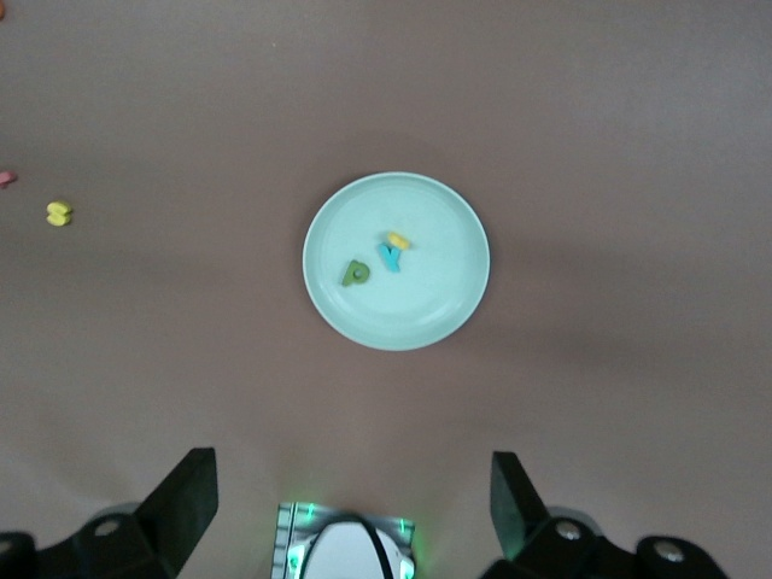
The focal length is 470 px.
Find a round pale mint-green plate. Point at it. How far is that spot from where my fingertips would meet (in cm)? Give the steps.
Where the fingertips would meet: at (358, 461), depth ≈ 16.4 cm
Round pale mint-green plate: at (408, 308), depth ≈ 53.6 cm
Forward = object depth - fingertip depth = 53.6 - 16.4 = 37.2 cm
Right of the fingertips ≈ 3.3 cm
Down from the fingertips ≈ -4.1 cm
Straight-line distance = sqrt(forward^2 + right^2 + down^2) = sqrt(37.2^2 + 3.3^2 + (-4.1)^2) = 37.6 cm
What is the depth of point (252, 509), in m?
0.660
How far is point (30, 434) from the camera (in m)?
0.620
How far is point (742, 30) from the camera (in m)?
0.429
